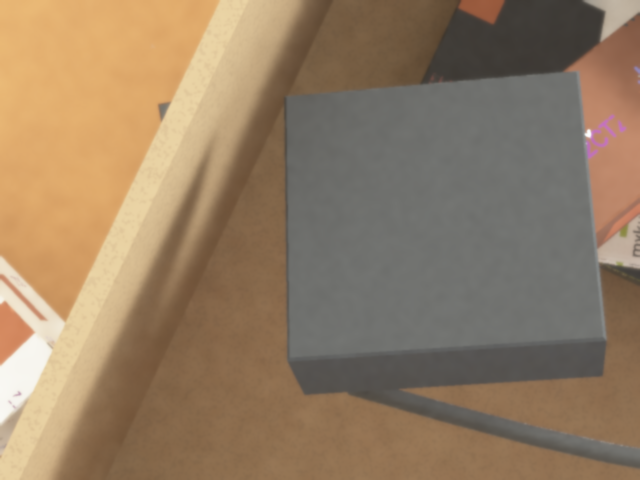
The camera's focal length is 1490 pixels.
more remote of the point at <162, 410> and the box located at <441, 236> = The point at <162, 410>
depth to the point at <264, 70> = 474 mm
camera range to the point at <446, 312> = 384 mm
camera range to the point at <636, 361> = 583 mm
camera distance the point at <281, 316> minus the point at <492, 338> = 205 mm
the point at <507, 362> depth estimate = 390 mm
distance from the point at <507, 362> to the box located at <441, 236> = 37 mm
